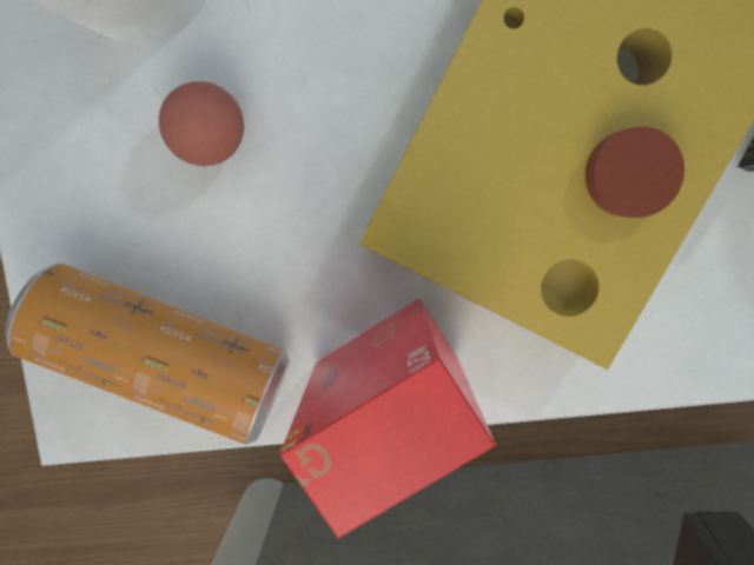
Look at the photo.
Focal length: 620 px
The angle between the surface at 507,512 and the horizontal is 90°.
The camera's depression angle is 81°.
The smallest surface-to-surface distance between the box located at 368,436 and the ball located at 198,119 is 12 cm.
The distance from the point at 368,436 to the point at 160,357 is 13 cm.
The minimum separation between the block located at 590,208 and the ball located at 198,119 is 8 cm.
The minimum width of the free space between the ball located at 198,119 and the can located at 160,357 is 7 cm.
